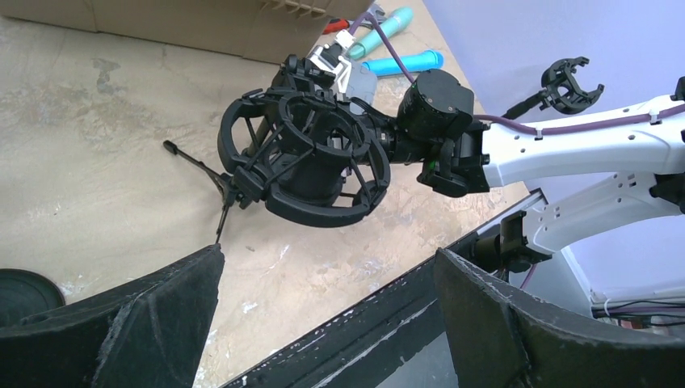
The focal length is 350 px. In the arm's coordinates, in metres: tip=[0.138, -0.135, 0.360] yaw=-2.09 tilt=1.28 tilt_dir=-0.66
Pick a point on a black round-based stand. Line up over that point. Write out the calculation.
Black round-based stand: pixel (31, 295)
Spot straight below the gripper: (218, 314)
Offset right in the picture ≈ -0.187 m
Offset up in the picture ≈ 0.011 m
Picture right, in the arm's axes = (cos(yaw), sin(yaw)) = (cos(-2.09), sin(-2.09)) = (-0.496, -0.868)
Picture up, in the arm's axes = (-sin(yaw), cos(yaw)) = (0.868, -0.496)
Move = offset right × picture right + offset up × picture up = -0.187 × (-0.496, -0.868) + 0.011 × (0.868, -0.496) = (0.102, 0.157) m
Goal = tip + move = (0.138, -0.135) + (0.102, 0.157) = (0.240, 0.022) m
Distance to move = √(0.102² + 0.157²) = 0.187 m
Lined up before moving (within 0.02 m)? 0.187 ≥ 0.02, so no
